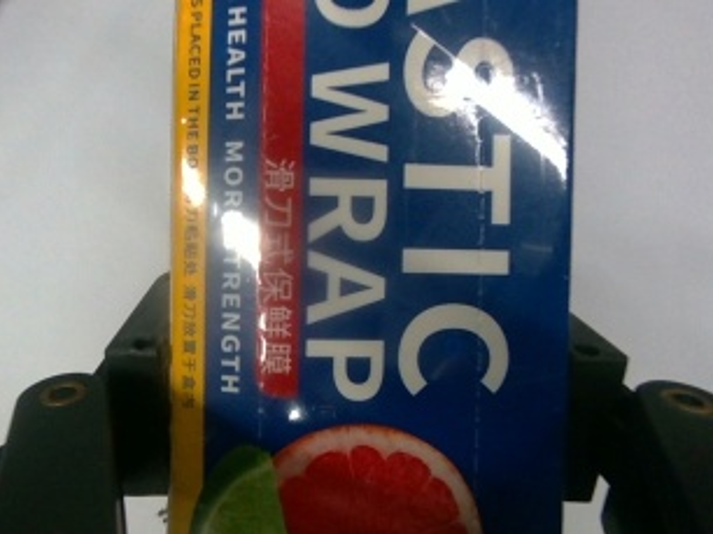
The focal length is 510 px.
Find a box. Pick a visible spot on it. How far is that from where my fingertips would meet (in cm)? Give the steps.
Where the fingertips would meet: pixel (328, 308), depth ≈ 11.2 cm
Box: pixel (378, 234), depth ≈ 5.8 cm
Ahead = object depth − fingertip depth = 5.8 − 11.2 = -5.4 cm
Right of the fingertips ≈ 0.1 cm
Down from the fingertips ≈ -1.2 cm
Distance = √(ahead² + right² + down²) = √((-5.4)² + 0.1² + (-1.2)²) = 5.5 cm
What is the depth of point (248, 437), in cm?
6.0
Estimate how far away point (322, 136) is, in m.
0.057
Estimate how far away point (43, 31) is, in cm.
25.2
